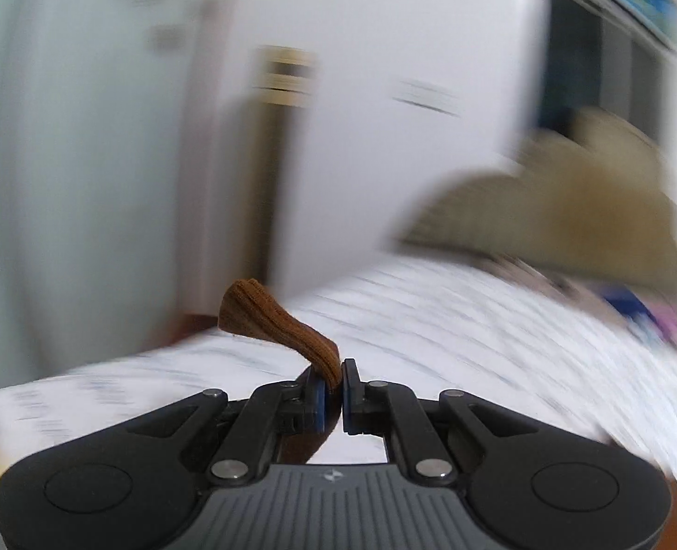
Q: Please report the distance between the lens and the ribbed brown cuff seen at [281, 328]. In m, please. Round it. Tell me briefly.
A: I'd estimate 0.11 m.
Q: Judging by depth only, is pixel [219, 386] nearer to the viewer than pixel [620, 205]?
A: Yes
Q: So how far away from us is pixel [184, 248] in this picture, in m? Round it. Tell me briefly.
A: 1.15 m.
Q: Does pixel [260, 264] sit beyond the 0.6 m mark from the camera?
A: Yes
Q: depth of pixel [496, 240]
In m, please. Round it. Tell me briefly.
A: The depth is 1.24 m.
